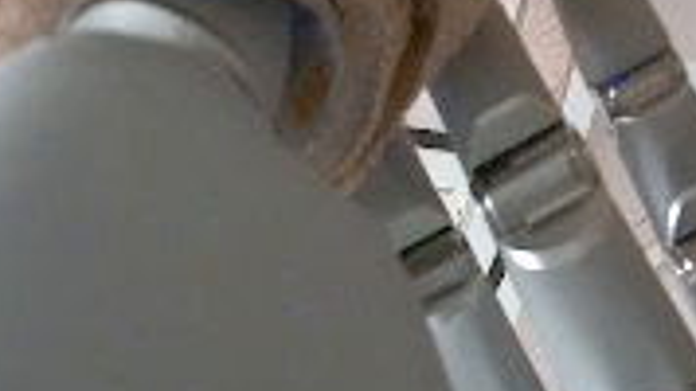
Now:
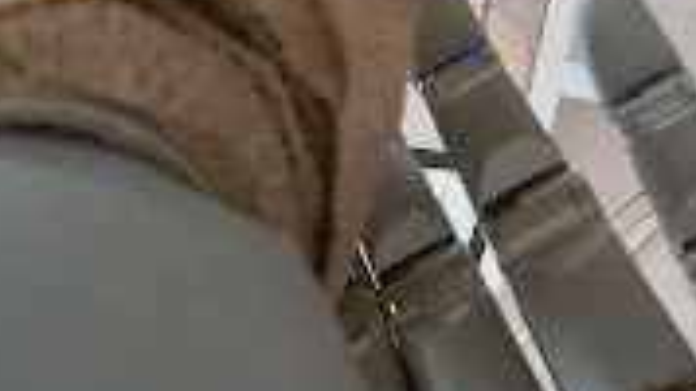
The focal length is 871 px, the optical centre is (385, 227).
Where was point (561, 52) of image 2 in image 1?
hidden
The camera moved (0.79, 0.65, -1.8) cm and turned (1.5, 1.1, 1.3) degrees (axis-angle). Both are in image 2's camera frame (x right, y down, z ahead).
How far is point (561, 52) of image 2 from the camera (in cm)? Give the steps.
In image 1: hidden, so can't triangulate
Depth ≈ 49.9 cm
